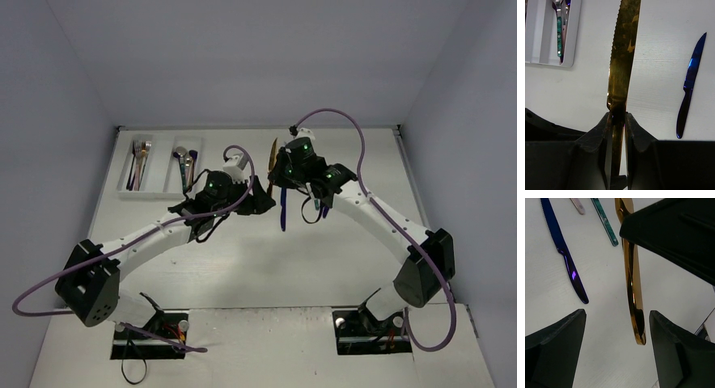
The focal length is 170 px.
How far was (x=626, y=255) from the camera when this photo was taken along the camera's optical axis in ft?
0.37

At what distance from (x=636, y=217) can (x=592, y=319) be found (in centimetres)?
24.6

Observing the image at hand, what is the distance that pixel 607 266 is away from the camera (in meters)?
0.35

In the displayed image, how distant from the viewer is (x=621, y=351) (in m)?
0.35

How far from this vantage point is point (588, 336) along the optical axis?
1.016 ft

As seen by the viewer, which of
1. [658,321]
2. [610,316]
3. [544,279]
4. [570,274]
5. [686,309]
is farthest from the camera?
[686,309]

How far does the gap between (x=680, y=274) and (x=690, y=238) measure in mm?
436

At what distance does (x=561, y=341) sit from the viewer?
92 mm

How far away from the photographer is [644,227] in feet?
0.32

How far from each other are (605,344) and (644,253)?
23.0 centimetres

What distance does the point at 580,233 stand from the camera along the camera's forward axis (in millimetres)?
325

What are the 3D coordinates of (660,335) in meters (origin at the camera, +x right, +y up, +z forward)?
(0.024, -0.025, 0.101)

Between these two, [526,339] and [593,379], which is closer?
[526,339]

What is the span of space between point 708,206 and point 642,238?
36 mm

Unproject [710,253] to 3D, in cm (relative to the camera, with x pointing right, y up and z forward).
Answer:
(4.7, 2.0, 8.8)

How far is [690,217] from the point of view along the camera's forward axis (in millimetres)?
86

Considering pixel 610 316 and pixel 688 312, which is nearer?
pixel 610 316

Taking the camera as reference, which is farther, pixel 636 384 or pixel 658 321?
pixel 636 384

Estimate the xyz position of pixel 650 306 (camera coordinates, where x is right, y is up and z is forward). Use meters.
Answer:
(0.073, -0.033, 0.413)

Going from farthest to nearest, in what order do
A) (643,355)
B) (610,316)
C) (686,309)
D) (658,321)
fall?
(686,309), (643,355), (610,316), (658,321)

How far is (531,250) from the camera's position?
0.891 ft

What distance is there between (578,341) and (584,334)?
0.610 feet

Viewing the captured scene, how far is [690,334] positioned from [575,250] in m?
0.27
